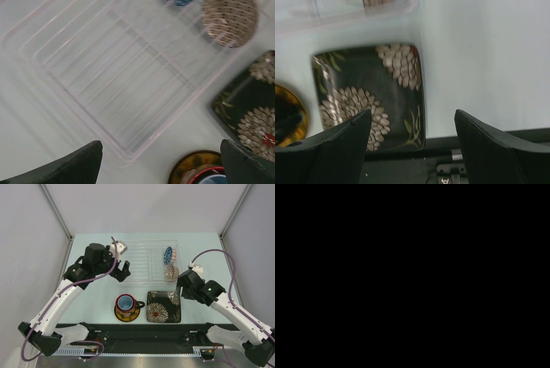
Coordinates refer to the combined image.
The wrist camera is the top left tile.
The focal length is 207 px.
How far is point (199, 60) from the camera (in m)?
0.45
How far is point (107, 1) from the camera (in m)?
0.48
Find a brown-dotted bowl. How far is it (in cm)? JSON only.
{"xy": [228, 17], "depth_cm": 41.0}
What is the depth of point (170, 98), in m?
0.44
